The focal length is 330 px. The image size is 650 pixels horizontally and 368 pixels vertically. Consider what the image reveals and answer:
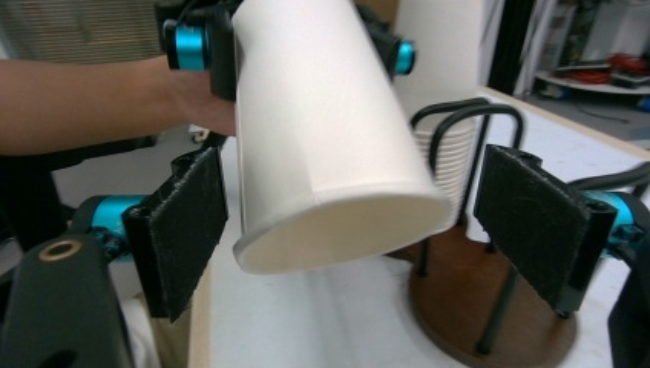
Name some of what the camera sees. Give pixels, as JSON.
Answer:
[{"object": "wire cup holder", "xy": [457, 289]}]

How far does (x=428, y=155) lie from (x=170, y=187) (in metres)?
0.155

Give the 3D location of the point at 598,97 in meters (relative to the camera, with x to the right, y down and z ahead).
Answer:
(2.057, -0.648, 2.486)

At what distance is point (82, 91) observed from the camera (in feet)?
0.901

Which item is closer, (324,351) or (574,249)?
(574,249)

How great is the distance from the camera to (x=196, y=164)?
0.294 ft

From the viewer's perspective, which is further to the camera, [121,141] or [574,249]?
[121,141]

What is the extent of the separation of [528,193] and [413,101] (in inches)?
6.33

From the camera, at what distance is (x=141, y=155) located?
5.863 feet

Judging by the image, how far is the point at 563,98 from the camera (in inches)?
98.76

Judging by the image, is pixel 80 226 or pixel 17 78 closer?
pixel 80 226

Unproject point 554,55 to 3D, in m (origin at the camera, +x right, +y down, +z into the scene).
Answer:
(1.827, -1.017, 2.635)

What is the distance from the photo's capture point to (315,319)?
232mm

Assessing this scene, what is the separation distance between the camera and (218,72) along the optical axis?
0.115 m

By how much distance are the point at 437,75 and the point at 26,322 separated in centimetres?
22.8

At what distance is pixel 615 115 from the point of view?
2.186 meters

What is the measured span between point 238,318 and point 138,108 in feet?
0.609

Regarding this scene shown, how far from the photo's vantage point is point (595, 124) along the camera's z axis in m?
2.081
